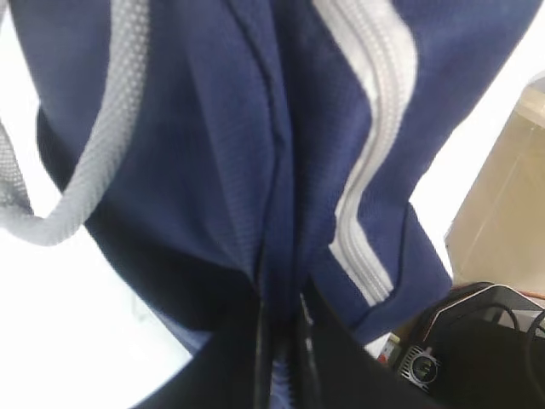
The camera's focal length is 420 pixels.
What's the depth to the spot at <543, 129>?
115.3 cm
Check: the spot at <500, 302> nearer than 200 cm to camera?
Yep
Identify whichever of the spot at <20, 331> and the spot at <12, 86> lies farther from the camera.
The spot at <12, 86>
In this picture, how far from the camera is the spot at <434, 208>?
31.7 cm
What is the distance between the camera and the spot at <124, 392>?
27.6 cm
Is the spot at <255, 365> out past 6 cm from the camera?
Yep
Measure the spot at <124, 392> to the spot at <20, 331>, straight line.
8.6 cm
